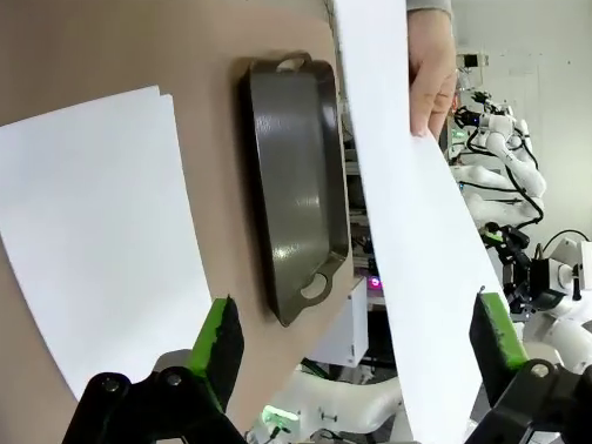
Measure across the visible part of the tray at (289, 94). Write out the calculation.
Physical size ≈ 40.3 cm
Edge pixels: (284, 59), (310, 306)
Apparent size = √((310 − 284)² + (306 − 59)²) = 248 px
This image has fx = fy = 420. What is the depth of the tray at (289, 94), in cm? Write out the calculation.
Depth = focal length × physical size / apparent size = 420 × 40.3 / 248 = 68.2 cm
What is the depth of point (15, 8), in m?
0.240
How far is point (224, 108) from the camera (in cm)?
51.5
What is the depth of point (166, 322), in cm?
40.5
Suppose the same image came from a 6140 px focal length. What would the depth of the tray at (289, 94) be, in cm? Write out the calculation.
Depth = focal length × physical size / apparent size = 6140 × 40.3 / 248 = 997.7 cm
